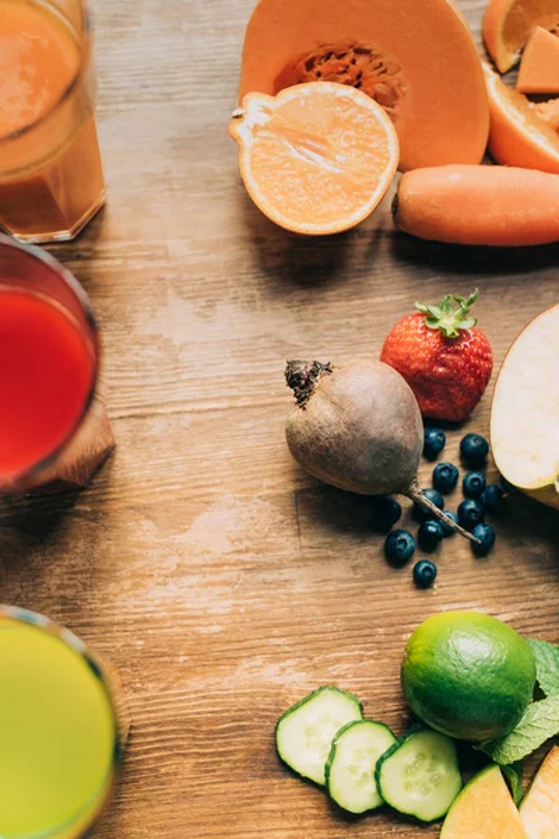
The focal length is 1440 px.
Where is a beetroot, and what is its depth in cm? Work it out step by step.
Pixel: (358, 429)
Edges: (289, 361), (475, 540)
Apparent size = √((475 − 289)² + (540 − 361)²) = 258 px
Real size ≈ 10.6 cm
Distance from the camera = focal length × real size ÷ apparent size = 1440 × 10.6 ÷ 258 = 59.2 cm
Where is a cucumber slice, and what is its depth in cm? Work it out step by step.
Pixel: (315, 730)
Edges: (289, 765), (341, 691)
Apparent size = √((341 − 289)² + (765 − 691)²) = 90 px
Real size ≈ 3.8 cm
Distance from the camera = focal length × real size ÷ apparent size = 1440 × 3.8 ÷ 90 = 60.8 cm
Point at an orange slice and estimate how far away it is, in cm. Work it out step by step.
Pixel: (315, 155)
Edges: (229, 132), (393, 176)
Apparent size = √((393 − 229)² + (176 − 132)²) = 170 px
Real size ≈ 7.3 cm
Distance from the camera = focal length × real size ÷ apparent size = 1440 × 7.3 ÷ 170 = 61.8 cm
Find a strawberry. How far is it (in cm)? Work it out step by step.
Pixel: (442, 357)
Edges: (424, 304), (459, 420)
Apparent size = √((459 − 424)² + (420 − 304)²) = 121 px
Real size ≈ 5.1 cm
Distance from the camera = focal length × real size ÷ apparent size = 1440 × 5.1 ÷ 121 = 60.7 cm
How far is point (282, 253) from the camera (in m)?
0.65
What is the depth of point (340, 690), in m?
0.61
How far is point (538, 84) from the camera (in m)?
0.66
